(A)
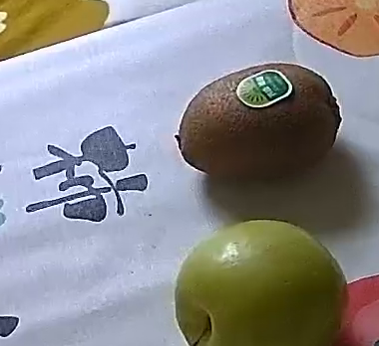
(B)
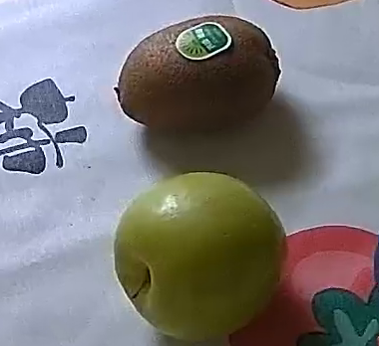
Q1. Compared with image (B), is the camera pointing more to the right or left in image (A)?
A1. left

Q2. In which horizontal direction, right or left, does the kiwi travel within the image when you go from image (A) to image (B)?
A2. left

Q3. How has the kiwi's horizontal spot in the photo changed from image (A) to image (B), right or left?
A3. left

